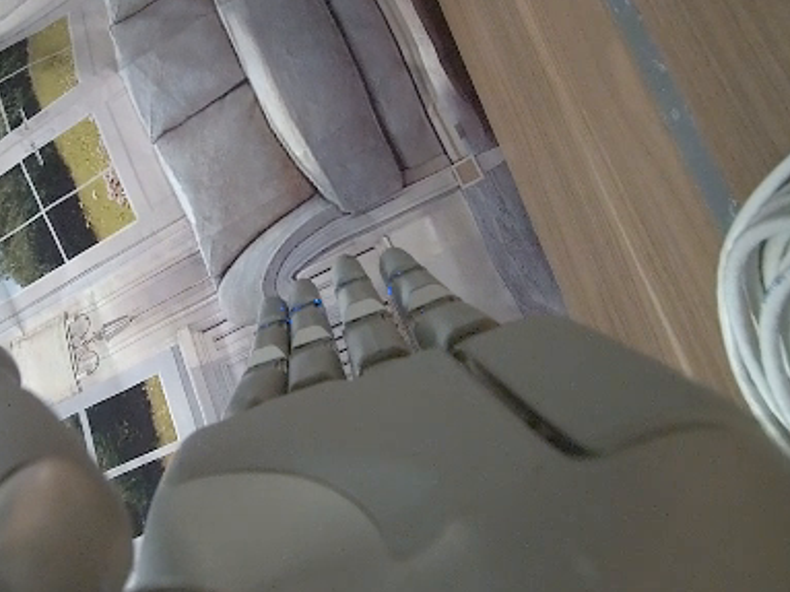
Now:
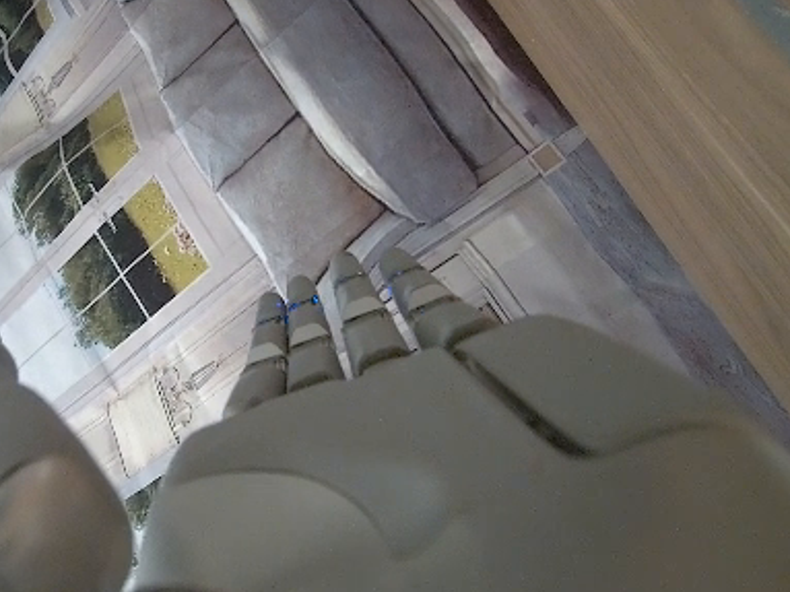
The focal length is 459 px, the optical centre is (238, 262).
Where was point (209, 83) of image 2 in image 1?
[162, 29]
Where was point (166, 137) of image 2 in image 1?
[108, 75]
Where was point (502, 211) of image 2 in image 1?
[420, 214]
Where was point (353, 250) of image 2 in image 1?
[279, 227]
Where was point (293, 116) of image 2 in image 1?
[242, 82]
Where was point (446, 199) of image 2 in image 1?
[373, 193]
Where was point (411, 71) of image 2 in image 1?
[361, 61]
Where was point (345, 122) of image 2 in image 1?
[291, 99]
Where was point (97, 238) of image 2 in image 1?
[21, 168]
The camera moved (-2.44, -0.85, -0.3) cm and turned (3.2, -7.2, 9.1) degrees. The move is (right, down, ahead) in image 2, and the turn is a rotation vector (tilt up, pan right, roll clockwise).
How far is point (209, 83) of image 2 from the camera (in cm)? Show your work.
Match in image 1: (162, 29)
Lens distortion: small, but non-square pixels can throw off triangulation
Estimated depth: about 66.1 cm
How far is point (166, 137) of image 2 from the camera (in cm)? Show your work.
Match in image 1: (108, 75)
Lens distortion: small, but non-square pixels can throw off triangulation
Estimated depth: about 67.1 cm
